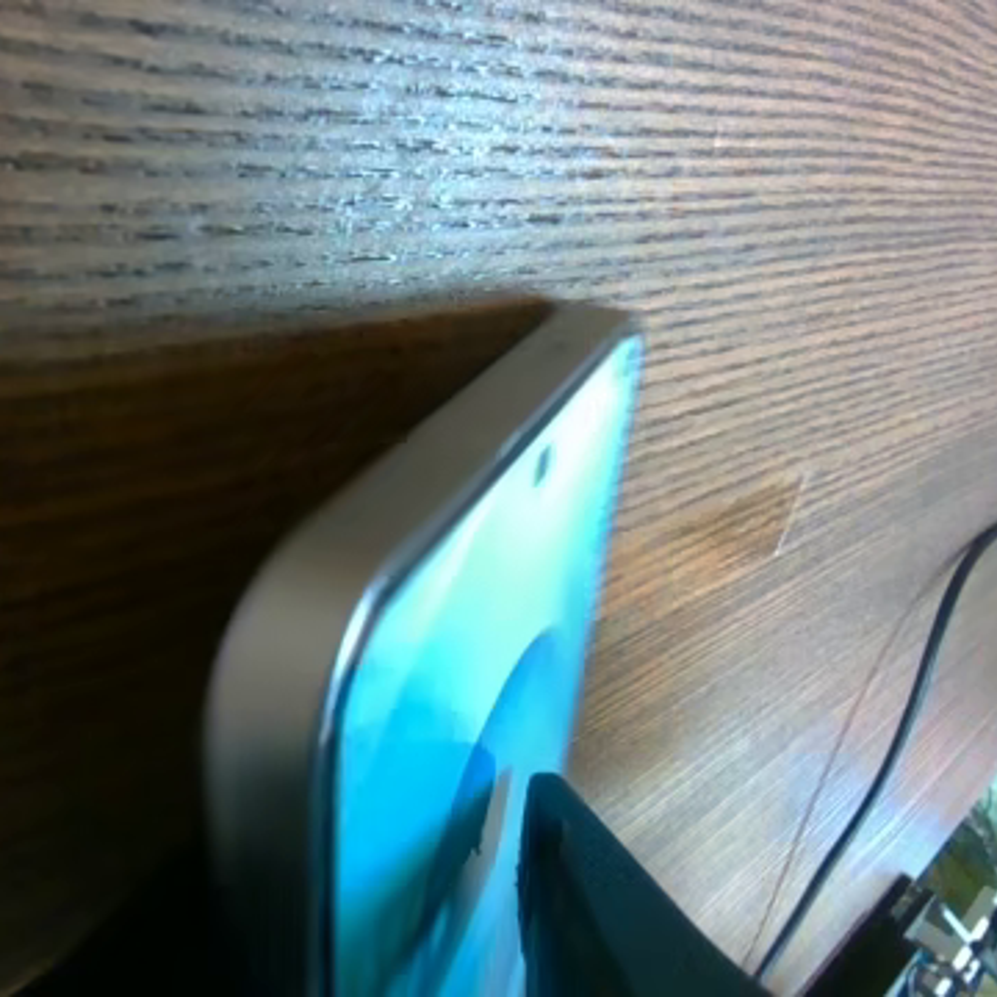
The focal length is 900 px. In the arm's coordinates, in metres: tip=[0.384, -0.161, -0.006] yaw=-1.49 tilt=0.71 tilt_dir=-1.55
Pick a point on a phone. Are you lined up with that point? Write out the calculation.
Phone: at (391, 710)
Going straight down, the gripper lands at: (399, 818)
Offset right in the picture ≈ -0.012 m
Offset up in the picture ≈ 0.030 m
Picture right, in the arm's axes = (cos(yaw), sin(yaw)) = (cos(-1.49), sin(-1.49)) = (0.081, -0.997)
Picture up, in the arm's axes = (-sin(yaw), cos(yaw)) = (0.997, 0.081)
Move = offset right · picture right + offset up · picture up = -0.012 · (0.081, -0.997) + 0.030 · (0.997, 0.081) = (0.029, 0.014) m
Goal = tip + move = (0.384, -0.161) + (0.029, 0.014) = (0.413, -0.147) m
Length of the move = √(0.029² + 0.014²) = 0.032 m
Lined up (within 0.02 m)? 0.032 ≥ 0.02, so no
